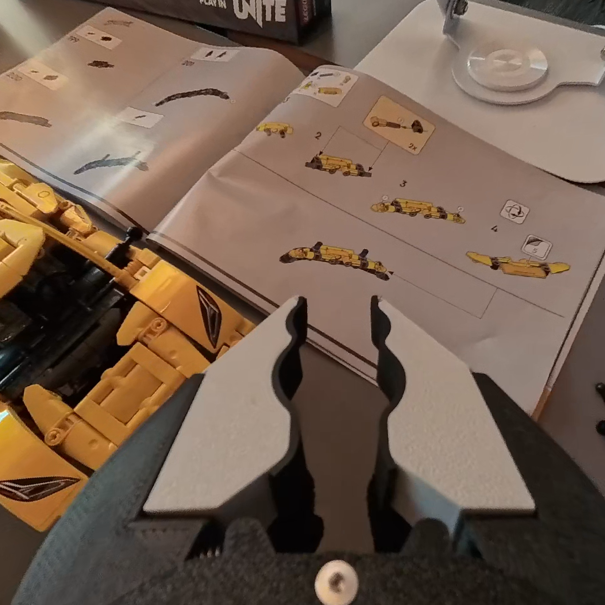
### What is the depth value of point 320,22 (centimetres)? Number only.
37.4

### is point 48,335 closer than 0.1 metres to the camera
no

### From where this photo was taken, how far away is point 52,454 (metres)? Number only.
0.157

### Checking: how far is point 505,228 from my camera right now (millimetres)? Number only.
227

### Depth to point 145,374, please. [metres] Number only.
0.176

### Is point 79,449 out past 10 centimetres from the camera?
yes

